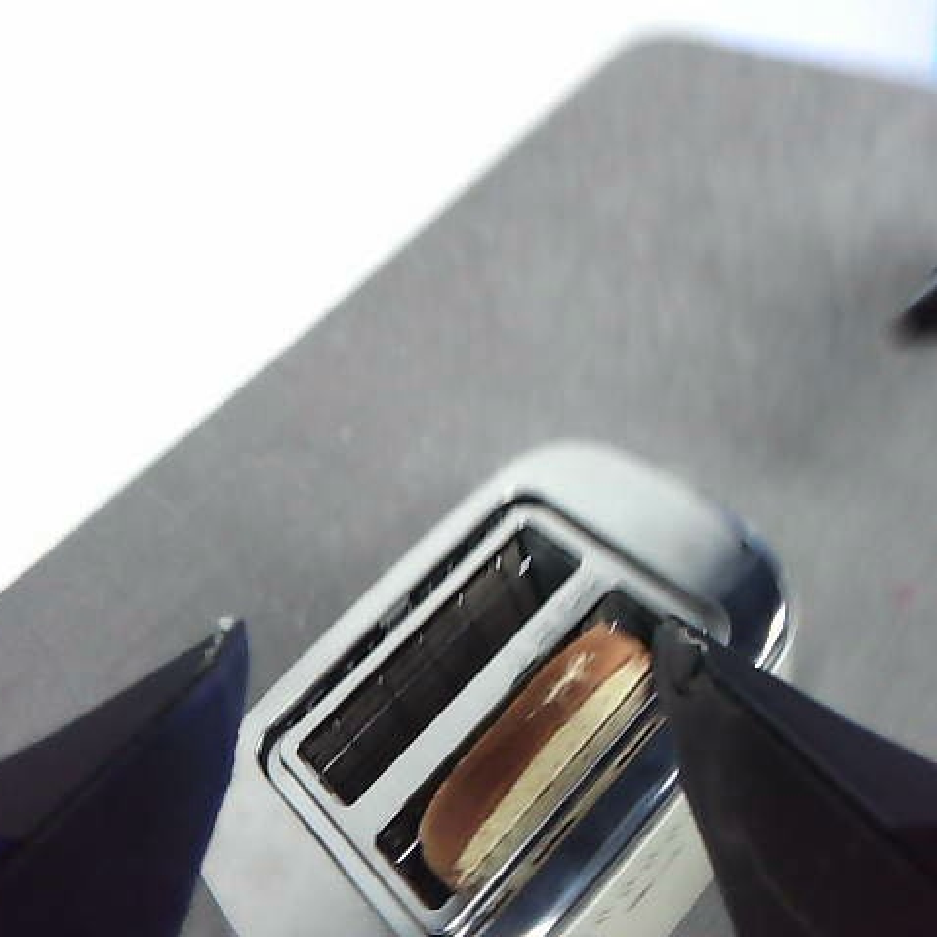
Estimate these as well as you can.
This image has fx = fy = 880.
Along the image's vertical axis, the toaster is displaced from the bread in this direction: up.
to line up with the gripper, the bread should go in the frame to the left.
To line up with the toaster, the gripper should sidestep right.
